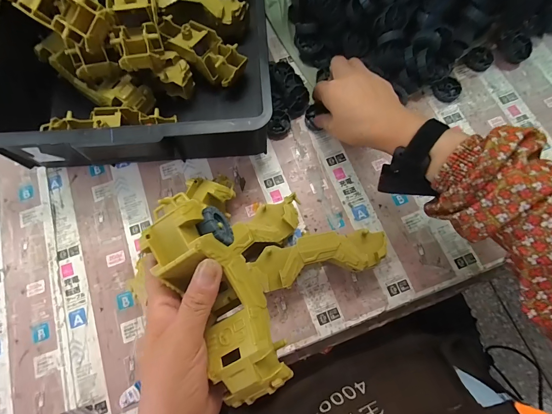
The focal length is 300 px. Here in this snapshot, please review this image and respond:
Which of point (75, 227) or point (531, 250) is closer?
point (531, 250)

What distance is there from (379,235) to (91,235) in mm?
369

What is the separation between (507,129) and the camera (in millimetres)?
270

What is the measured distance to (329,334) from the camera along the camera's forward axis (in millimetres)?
356

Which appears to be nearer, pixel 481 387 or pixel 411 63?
pixel 481 387

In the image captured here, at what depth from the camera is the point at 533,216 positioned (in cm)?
24.4

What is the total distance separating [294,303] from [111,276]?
0.235 meters

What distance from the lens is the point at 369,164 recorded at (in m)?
0.424

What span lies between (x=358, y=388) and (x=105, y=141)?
15.27 inches

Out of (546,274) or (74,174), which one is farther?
(74,174)

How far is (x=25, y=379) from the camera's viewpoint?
0.347m

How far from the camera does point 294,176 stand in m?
0.420

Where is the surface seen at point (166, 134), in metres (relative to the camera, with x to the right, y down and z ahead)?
(-0.119, -0.079, 0.324)

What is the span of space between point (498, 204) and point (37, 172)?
1.813ft

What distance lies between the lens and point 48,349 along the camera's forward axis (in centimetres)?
35.6

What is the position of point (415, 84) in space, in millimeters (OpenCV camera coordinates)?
(202, -178, 431)

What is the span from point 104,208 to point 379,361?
0.423 meters

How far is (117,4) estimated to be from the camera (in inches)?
15.02

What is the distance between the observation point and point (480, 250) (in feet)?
1.248

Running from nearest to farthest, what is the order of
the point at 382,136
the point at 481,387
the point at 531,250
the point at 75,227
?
the point at 531,250 < the point at 382,136 < the point at 481,387 < the point at 75,227

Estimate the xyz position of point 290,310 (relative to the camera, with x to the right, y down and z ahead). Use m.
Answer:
(0.018, 0.127, 0.366)

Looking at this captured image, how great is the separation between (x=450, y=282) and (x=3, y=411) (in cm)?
54.6

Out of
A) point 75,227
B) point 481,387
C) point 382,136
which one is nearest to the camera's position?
point 382,136
